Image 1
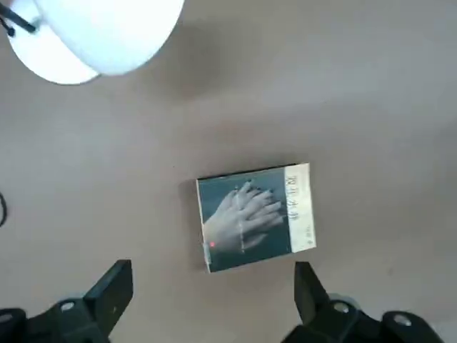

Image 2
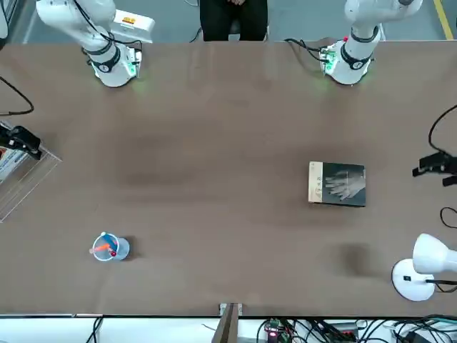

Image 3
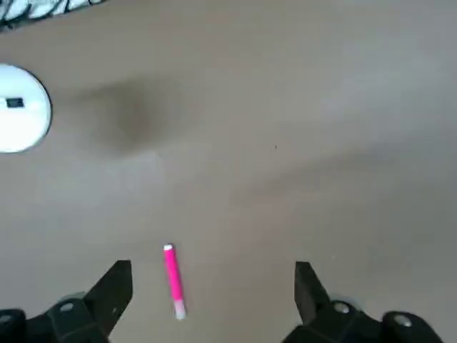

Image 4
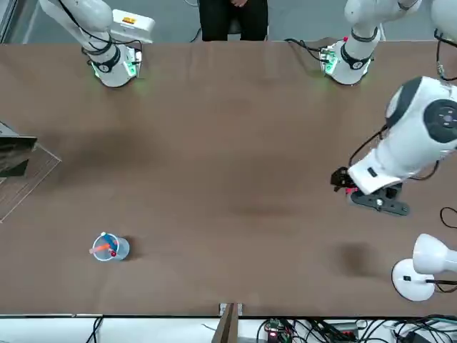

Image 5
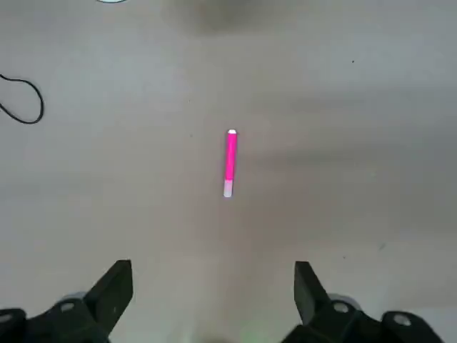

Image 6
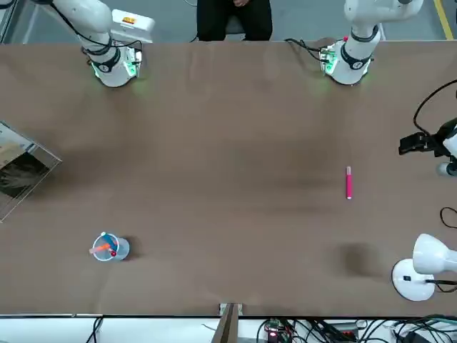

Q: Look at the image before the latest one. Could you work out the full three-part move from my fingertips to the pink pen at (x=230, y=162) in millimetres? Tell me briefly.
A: Shift 3 millimeters right, 27 millimeters up and 383 millimeters forward.
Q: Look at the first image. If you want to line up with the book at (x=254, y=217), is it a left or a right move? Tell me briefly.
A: Should be right.
